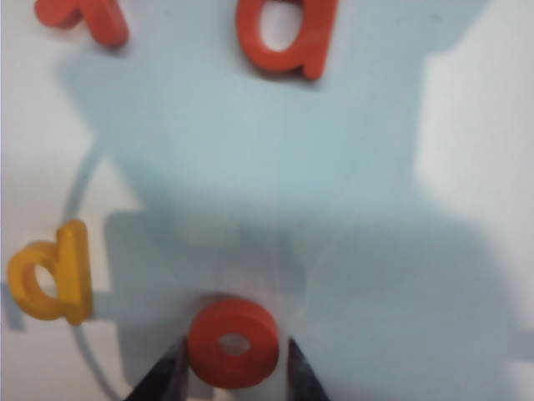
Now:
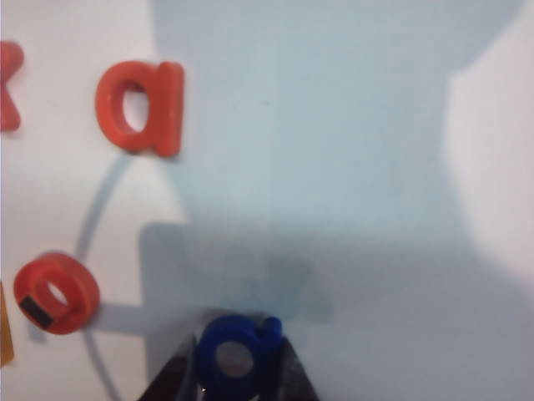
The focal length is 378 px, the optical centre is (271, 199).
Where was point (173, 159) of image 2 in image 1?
[310, 87]
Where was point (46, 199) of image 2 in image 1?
[150, 130]
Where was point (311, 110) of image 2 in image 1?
[487, 32]
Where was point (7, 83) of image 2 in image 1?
out of view
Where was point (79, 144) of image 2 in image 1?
[199, 65]
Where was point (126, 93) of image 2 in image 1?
[266, 5]
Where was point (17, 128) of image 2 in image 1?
[123, 42]
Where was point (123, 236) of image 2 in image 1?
[238, 175]
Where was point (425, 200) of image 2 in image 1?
out of view
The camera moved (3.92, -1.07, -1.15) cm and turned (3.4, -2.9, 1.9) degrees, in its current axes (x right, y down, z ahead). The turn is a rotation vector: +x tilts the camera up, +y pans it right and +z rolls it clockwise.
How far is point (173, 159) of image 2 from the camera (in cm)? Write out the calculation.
In image 1: (310, 87)
Lens distortion: small
Corrected for the turn = (310, 87) rotated by (-3.4, 2.9, -1.9) degrees = (325, 109)
Disparity in x = 325 - 173 = 152 px
Pixels from centre = 325 - 271 = 54 px
Depth = (focal length * move right - pixels from centre * move ahead) / disparity = (378 * 3.92 - 54 * (-1.15)) / 152 = (1481.76 - (-62.1)) / 152 = 1543.86 / 152 = 10.2 cm
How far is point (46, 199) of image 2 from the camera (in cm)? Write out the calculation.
In image 1: (150, 130)
Lens distortion: small
Corrected for the turn = (150, 130) rotated by (-3.4, 2.9, -1.9) degrees = (170, 157)
Disparity in x = 170 - 46 = 124 px
Pixels from centre = 170 - 271 = -101 px
Depth = (focal length * move right - pixels from centre * move ahead) / disparity = (378 * 3.92 - (-101) * (-1.15)) / 124 = (1481.76 - 116.15) / 124 = 1365.61 / 124 = 11.0 cm
